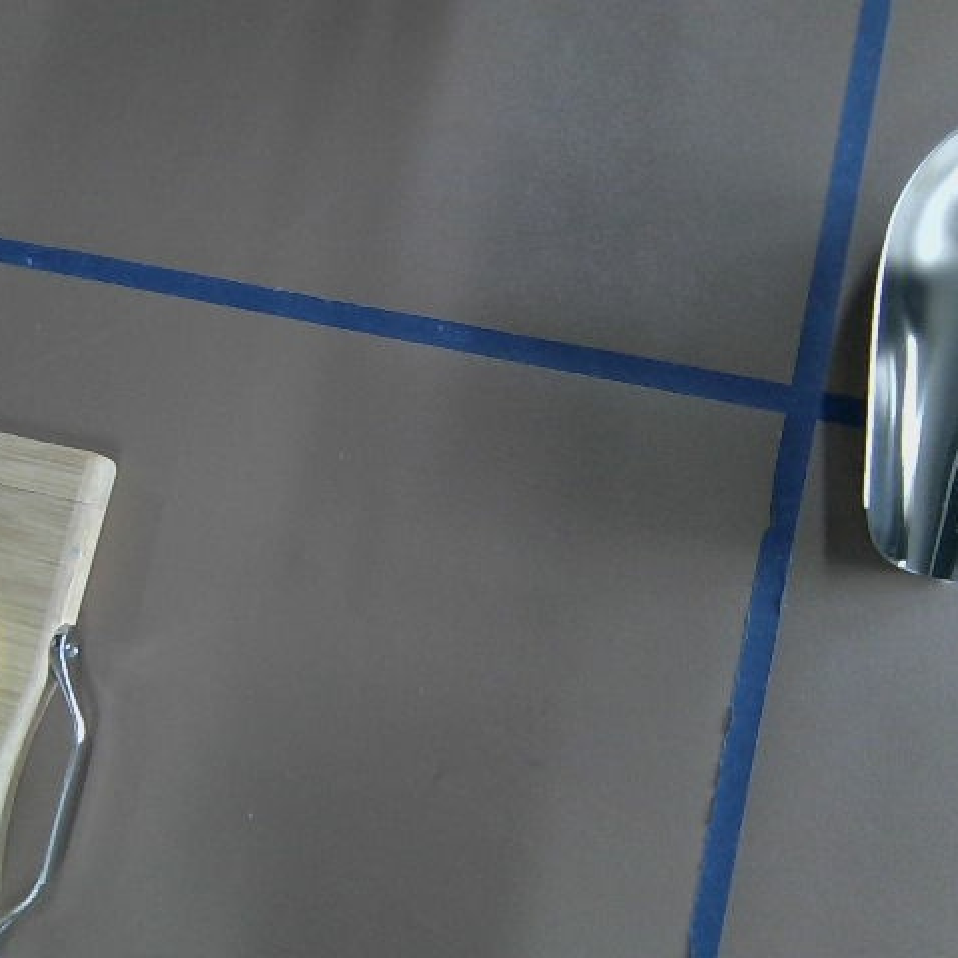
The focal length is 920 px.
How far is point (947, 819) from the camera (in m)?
0.294
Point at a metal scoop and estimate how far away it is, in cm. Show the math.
Position in the image: (939, 382)
Endpoints: (936, 146), (936, 577)
Span in pixels = 577 - 146 = 431 px
Actual span ≈ 13.7 cm
Distance = focal length * actual span / span in pixels = 920 * 13.7 / 431 = 29.2 cm
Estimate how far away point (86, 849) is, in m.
0.326
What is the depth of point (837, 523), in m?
0.310
